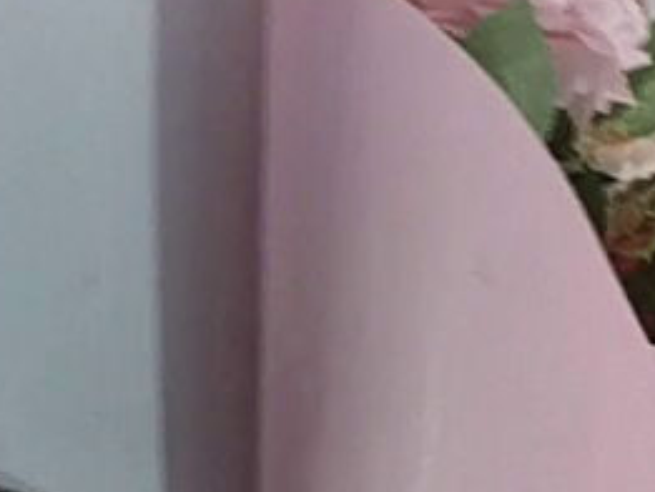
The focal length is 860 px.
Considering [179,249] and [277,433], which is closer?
[277,433]

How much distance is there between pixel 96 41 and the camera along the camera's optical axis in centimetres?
18.1

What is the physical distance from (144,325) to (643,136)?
17.8cm

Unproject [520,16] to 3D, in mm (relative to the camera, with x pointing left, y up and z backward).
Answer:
(-53, 63, -224)

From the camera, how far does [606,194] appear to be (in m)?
0.279

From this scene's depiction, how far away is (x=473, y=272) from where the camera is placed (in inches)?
6.47

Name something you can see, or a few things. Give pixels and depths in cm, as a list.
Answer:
- paper (488, 463): 17.1 cm
- flowers (613, 86): 24.4 cm

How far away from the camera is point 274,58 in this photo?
173 millimetres

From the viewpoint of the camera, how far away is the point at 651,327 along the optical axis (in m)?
0.315

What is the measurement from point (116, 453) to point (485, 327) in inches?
3.22

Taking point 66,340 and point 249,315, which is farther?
point 249,315

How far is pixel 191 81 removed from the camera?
200 mm

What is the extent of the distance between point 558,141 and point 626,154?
40 millimetres

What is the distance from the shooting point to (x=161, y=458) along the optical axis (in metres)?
0.184

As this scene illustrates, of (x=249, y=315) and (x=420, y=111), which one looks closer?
(x=420, y=111)

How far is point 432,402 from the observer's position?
0.531ft

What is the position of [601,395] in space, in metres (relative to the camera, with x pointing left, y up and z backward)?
(-0.064, -0.034, -0.189)
